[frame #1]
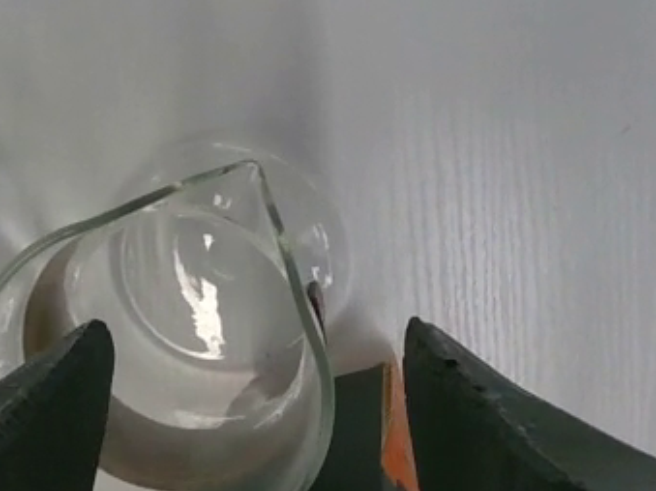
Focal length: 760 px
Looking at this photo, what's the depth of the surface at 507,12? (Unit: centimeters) 25.8
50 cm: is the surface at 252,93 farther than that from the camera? nope
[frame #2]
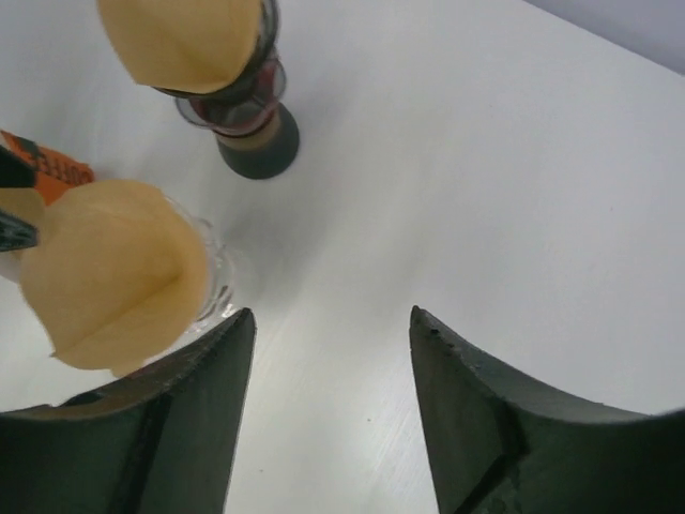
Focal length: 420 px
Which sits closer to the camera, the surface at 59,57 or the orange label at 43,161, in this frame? orange label at 43,161
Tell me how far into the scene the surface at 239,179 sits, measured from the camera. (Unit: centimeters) 47.0
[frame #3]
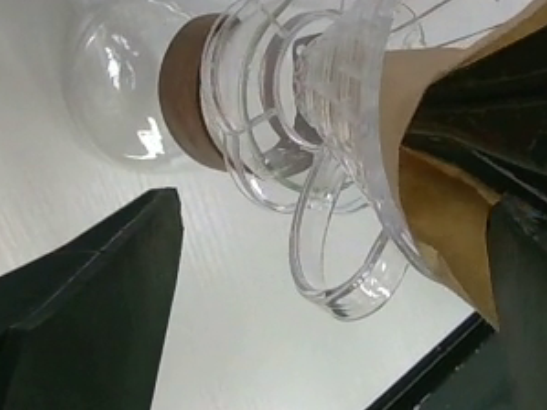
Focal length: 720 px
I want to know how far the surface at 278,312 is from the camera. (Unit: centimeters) 43.0
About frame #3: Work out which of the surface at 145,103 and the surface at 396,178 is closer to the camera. surface at 396,178
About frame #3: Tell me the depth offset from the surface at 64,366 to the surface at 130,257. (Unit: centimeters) 2.6
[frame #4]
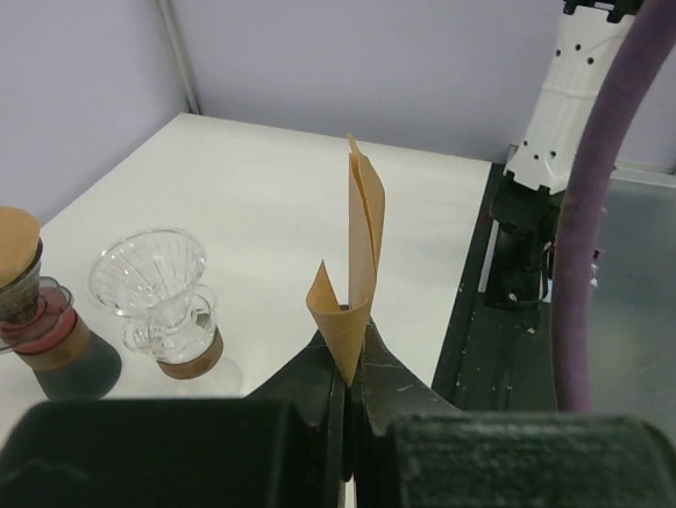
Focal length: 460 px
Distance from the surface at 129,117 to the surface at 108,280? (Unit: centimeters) 64.6
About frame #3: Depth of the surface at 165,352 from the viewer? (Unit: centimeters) 38.9
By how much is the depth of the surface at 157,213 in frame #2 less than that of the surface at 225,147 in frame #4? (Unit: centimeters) 69.6
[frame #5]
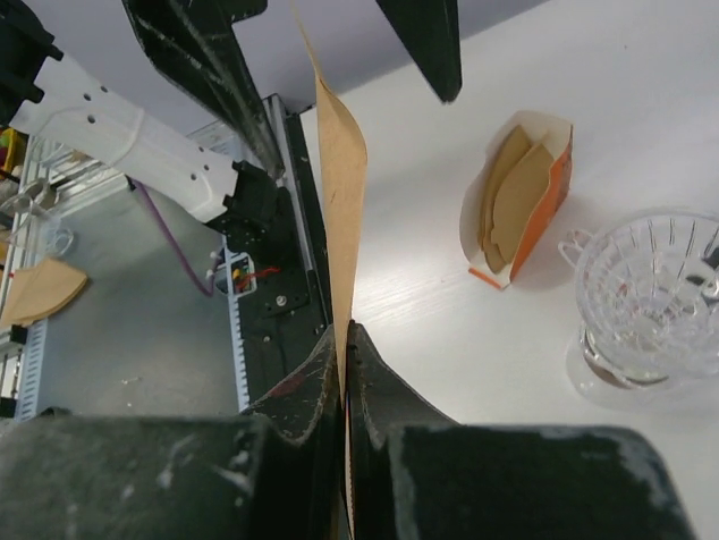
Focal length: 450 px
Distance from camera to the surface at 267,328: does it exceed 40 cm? yep
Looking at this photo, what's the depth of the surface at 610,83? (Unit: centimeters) 56.3
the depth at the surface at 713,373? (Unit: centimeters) 23.2
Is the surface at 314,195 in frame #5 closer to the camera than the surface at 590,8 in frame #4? nope
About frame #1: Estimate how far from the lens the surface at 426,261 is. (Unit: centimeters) 27.3
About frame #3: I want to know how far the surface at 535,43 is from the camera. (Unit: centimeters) 15.4
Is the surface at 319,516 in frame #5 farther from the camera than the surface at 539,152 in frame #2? nope
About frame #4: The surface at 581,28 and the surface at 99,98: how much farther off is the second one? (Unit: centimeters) 41.5
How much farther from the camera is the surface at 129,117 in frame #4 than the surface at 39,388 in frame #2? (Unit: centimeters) 48.4
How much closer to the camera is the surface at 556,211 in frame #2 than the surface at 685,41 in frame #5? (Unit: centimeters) 8.7
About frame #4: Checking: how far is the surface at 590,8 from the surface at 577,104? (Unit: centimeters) 8.8
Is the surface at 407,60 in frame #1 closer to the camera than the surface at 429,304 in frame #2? yep
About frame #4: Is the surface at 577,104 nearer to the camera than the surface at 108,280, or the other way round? surface at 108,280
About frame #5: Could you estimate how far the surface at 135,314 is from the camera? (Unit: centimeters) 66.7
